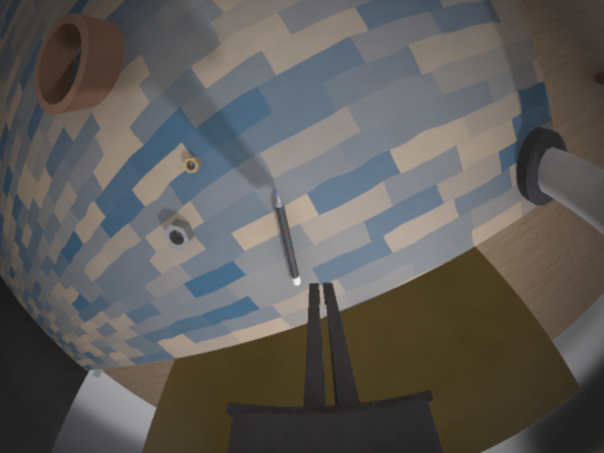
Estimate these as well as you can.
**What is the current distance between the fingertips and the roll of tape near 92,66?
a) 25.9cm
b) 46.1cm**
a

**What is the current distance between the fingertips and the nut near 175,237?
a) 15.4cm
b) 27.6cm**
a

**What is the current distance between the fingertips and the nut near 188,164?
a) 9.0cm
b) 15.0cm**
b

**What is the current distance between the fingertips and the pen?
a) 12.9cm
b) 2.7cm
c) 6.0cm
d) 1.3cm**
c

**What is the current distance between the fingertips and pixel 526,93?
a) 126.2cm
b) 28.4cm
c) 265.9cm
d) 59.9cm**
b

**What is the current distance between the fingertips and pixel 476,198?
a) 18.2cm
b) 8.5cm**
a

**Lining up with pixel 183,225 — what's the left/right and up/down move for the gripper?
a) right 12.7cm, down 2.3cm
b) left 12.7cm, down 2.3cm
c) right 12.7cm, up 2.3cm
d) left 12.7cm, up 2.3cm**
d

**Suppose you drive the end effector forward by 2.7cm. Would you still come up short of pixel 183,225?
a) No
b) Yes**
b

